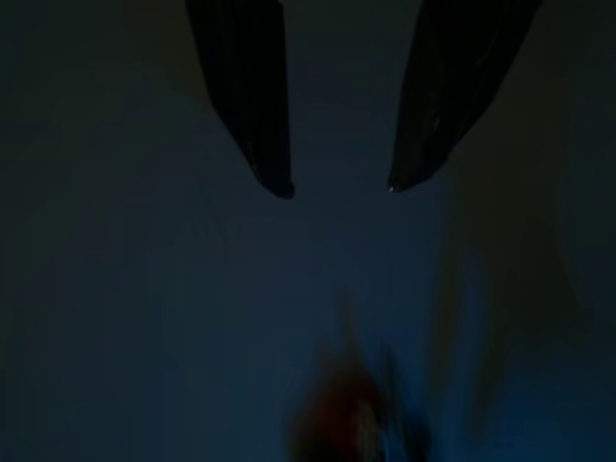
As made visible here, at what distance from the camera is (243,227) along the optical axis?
14.3cm

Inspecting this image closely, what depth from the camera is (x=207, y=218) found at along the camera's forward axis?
137mm

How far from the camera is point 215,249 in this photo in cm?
13.8

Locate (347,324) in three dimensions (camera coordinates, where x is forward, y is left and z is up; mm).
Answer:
(165, -17, -38)

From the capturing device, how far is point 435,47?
2.87 inches

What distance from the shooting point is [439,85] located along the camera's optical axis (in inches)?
2.95

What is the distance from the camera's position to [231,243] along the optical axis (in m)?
0.14

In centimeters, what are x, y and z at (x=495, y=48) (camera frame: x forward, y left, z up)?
(6.7, -3.3, 3.4)

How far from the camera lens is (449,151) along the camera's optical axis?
86mm

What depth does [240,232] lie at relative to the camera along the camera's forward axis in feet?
0.47

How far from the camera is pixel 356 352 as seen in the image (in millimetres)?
167
